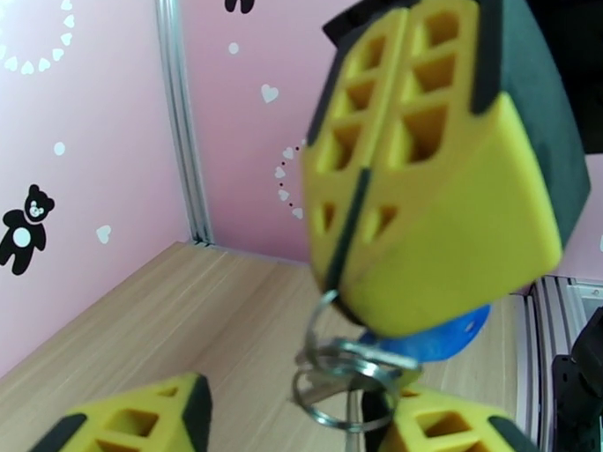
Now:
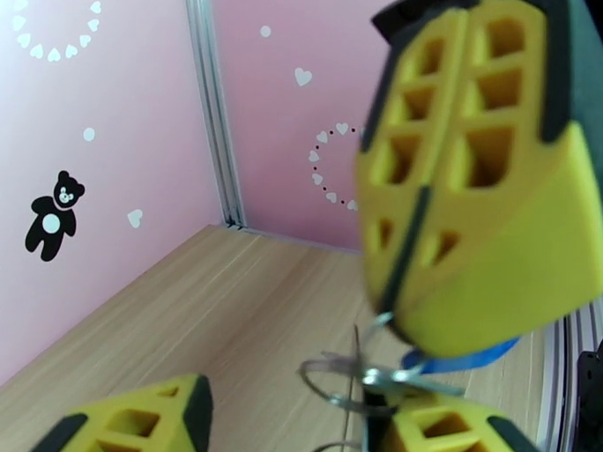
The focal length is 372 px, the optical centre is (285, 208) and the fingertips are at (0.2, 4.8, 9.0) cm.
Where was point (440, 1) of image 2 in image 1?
[386, 5]
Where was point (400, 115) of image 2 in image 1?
[344, 109]
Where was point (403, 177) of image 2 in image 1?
[346, 163]
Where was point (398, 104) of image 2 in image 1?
[342, 99]
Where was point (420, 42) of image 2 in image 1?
[364, 42]
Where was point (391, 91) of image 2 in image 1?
[336, 88]
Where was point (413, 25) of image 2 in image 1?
[358, 28]
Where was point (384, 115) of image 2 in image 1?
[329, 111]
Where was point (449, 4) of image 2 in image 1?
[393, 6]
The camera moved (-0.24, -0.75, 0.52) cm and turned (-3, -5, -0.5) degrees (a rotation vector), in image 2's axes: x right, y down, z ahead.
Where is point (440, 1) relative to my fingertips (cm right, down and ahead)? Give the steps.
Match in image 1: (386, 5)
Lens distortion: too large to triangulate
Estimated depth ~ 8.3 cm
Right of the camera ~ 4.3 cm
Down from the camera ~ -5.7 cm
From the fingertips = (right, down, depth) - fingertips = (4.3, -5.7, 8.3) - (0.2, 4.8, 9.0) = (4.1, -10.5, -0.7) cm
Between the fingers? no
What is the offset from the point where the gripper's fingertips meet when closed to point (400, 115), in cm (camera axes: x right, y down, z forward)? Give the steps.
Match in image 1: (344, 109)
Lens distortion: small
Without the rotation = (344, 109) rotated by (3, 5, 0.5) degrees = (380, 86)
Parallax in y = 86 - 115 = -29 px
Pixels from centre = 86 - 208 = -122 px
Depth = (focal length * move down - pixels from centre * move ahead) / parallax = (372 * (-0.75) - (-122) * 0.52) / (-29) = (-279 - (-63.44)) / (-29) = -215.56 / (-29) = 7.4 cm
Right of the camera ~ 2.5 cm
Down from the camera ~ -2.0 cm
From the fingertips = (right, down, depth) - fingertips = (2.5, -2.0, 7.4) - (0.2, 4.8, 9.0) = (2.3, -6.8, -1.6) cm
Between the fingers? no
